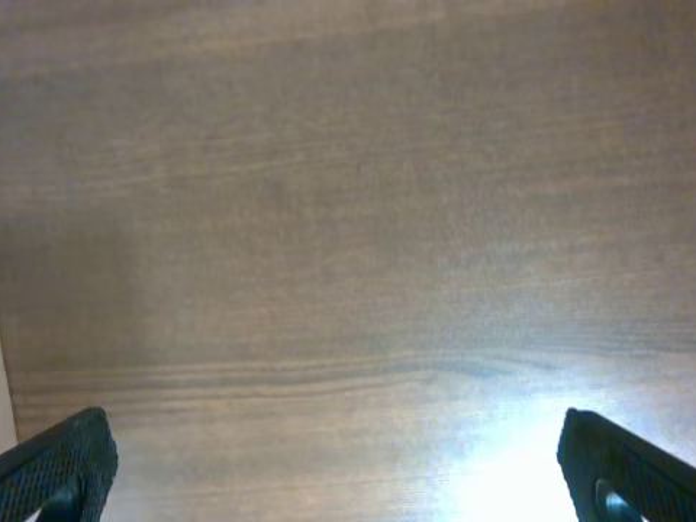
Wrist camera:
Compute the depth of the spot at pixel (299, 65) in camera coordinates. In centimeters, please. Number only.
36.4
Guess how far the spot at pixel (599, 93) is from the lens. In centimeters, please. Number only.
36.4
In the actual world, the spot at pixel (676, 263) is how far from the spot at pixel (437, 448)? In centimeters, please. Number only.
23.3
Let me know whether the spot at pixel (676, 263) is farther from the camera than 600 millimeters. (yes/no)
no
